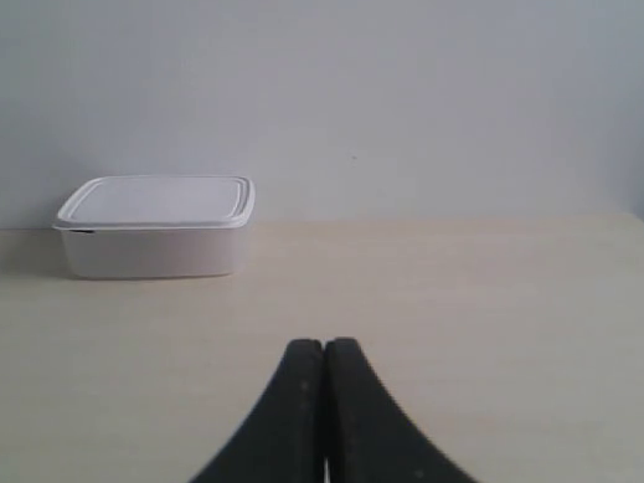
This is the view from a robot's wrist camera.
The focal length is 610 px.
* **range to the white container at 137,225:** 574 mm
* **the white container at 137,225 span:** 179 mm
